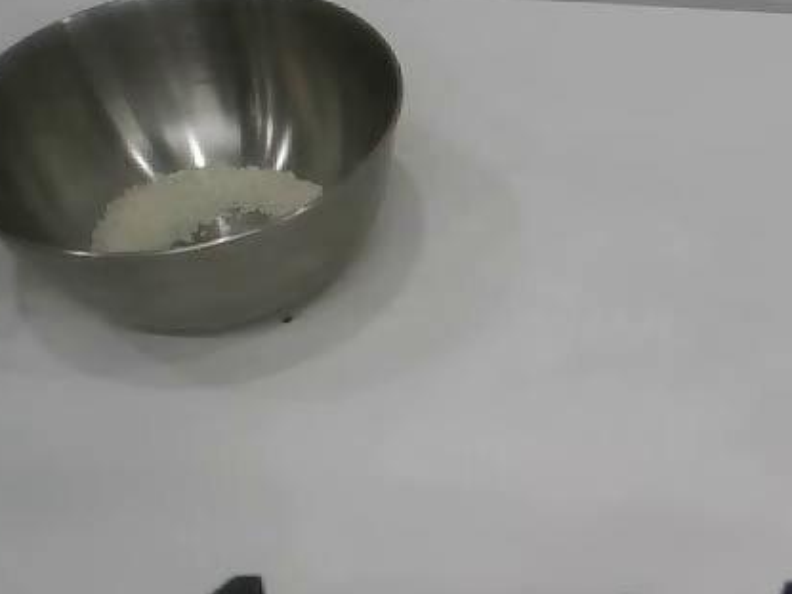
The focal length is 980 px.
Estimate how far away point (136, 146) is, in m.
0.50
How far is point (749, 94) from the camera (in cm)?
57.0
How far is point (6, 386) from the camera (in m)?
0.43
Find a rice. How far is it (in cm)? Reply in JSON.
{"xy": [159, 214], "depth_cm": 48.8}
